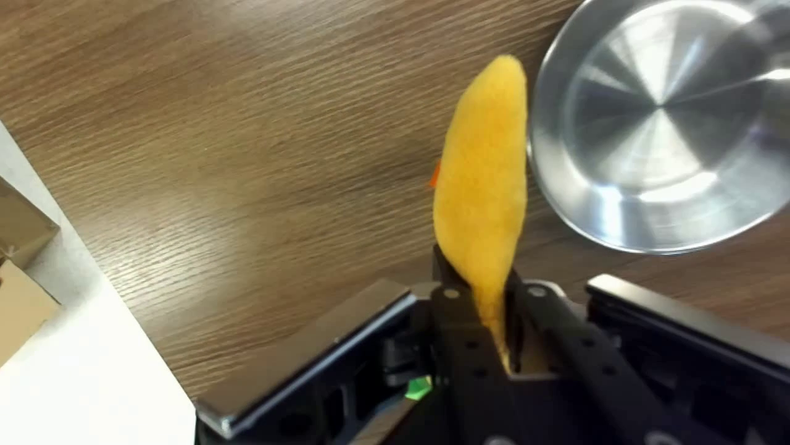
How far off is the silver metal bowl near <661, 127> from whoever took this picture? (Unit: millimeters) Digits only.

226

